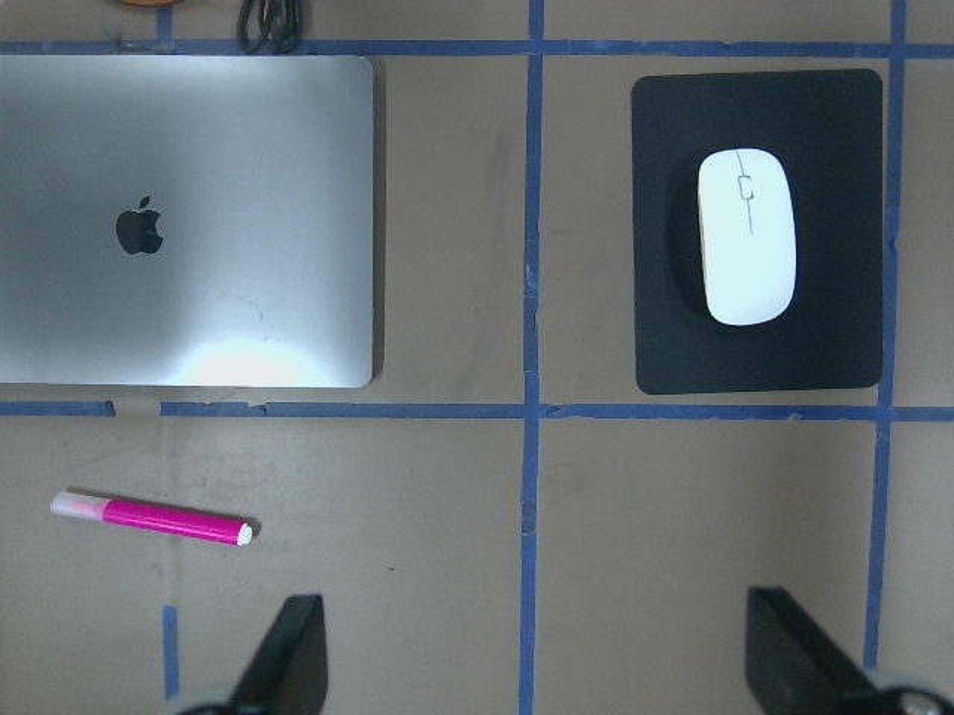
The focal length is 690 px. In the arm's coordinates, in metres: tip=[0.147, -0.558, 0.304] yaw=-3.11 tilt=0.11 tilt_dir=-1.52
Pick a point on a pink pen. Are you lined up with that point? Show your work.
Pink pen: at (137, 514)
Where the gripper would land: (501, 441)
Error right in the image ≈ -0.245 m
Error up in the image ≈ -0.044 m
Image right, in the arm's axes = (cos(yaw), sin(yaw)) = (cos(-3.11), sin(-3.11)) = (-1.000, -0.032)
Image up, in the arm's axes = (-sin(yaw), cos(yaw)) = (0.032, -1.000)
Move = error right × image right + error up × image up = -0.245 × (-1.000, -0.032) + (-0.044) × (0.032, -1.000) = (0.244, 0.052) m
Target = tip + move = (0.147, -0.558) + (0.244, 0.052) = (0.391, -0.506) m
Distance to move = √(0.244² + 0.052²) = 0.249 m
Lined up (within 0.02 m)? 0.249 ≥ 0.02, so no
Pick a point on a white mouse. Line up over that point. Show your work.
White mouse: at (747, 222)
Where the gripper would land: (501, 441)
Error right in the image ≈ 0.156 m
Error up in the image ≈ 0.139 m
Image right, in the arm's axes = (cos(yaw), sin(yaw)) = (cos(-3.11), sin(-3.11)) = (-1.000, -0.032)
Image up, in the arm's axes = (-sin(yaw), cos(yaw)) = (0.032, -1.000)
Move = error right × image right + error up × image up = 0.156 × (-1.000, -0.032) + 0.139 × (0.032, -1.000) = (-0.152, -0.144) m
Target = tip + move = (0.147, -0.558) + (-0.152, -0.144) = (-0.005, -0.702) m
Distance to move = √((-0.152)² + (-0.144)²) = 0.209 m
Lined up before moving (within 0.02 m)? 0.209 ≥ 0.02, so no
